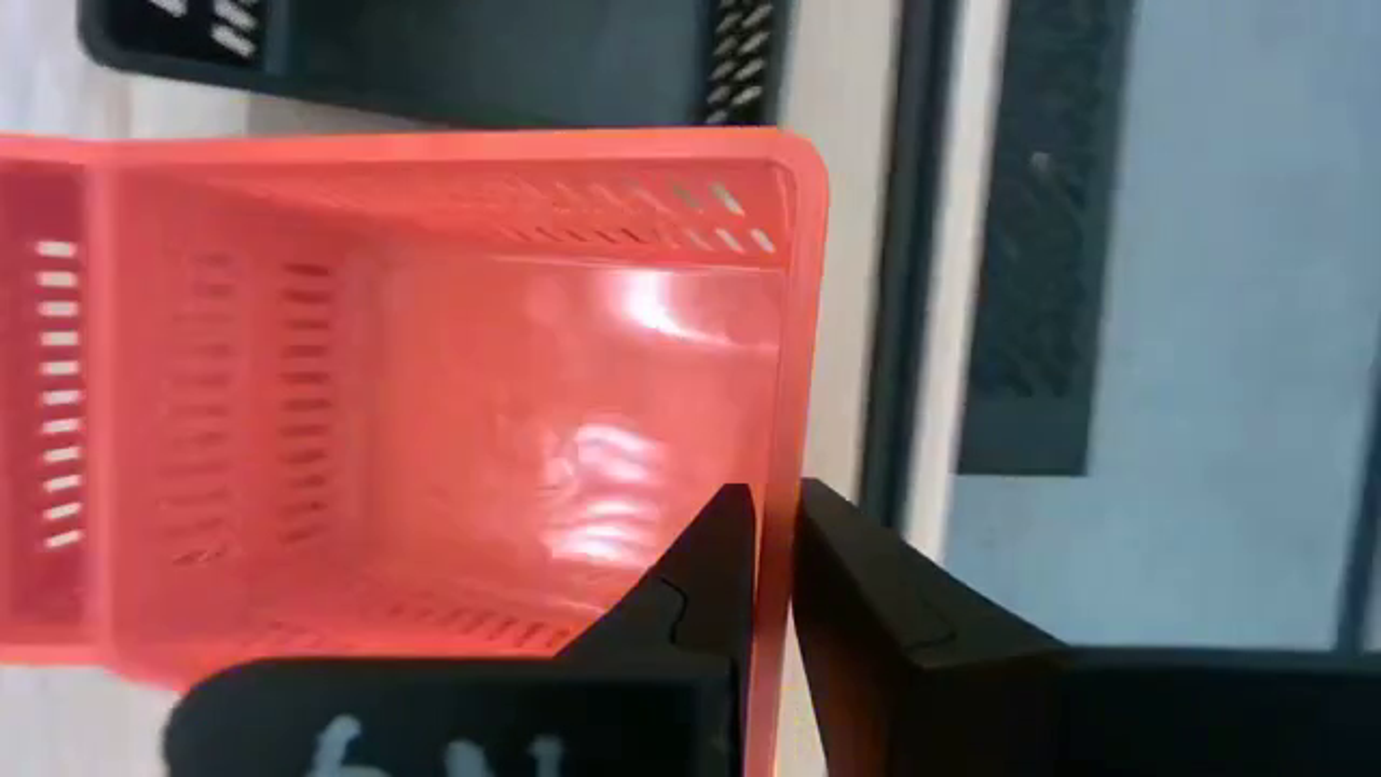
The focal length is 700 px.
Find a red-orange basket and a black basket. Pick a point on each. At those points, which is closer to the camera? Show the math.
Red-orange basket: at (428, 355), depth: about 19.4 cm
Black basket: at (471, 63), depth: about 22.5 cm
Comparison: 19.4 < 22.5
Closer: red-orange basket
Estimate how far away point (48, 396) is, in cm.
14.9
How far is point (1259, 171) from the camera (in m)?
1.235
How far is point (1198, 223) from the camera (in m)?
1.229
